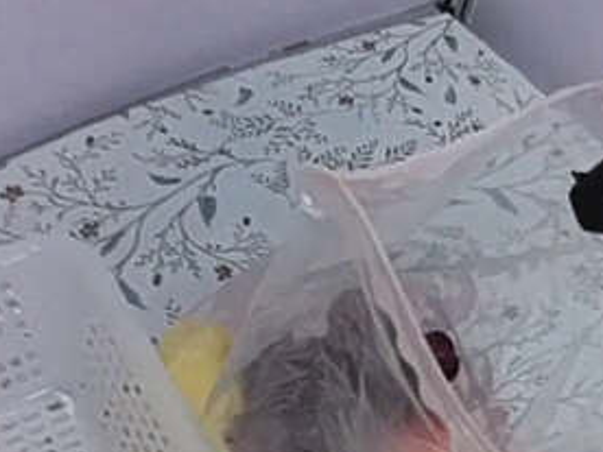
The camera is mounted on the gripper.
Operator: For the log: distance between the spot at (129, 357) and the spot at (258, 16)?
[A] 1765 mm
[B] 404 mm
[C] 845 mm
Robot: B
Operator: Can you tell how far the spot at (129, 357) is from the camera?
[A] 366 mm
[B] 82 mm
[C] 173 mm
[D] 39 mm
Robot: A
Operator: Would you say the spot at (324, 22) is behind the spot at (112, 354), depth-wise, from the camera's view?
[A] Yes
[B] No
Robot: A
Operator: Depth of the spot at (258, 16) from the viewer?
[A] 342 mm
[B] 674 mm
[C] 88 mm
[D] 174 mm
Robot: B
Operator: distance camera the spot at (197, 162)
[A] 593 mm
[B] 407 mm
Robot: A
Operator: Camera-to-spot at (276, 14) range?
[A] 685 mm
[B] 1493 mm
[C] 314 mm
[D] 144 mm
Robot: A
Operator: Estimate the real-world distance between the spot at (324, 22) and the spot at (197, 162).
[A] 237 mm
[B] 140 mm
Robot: A
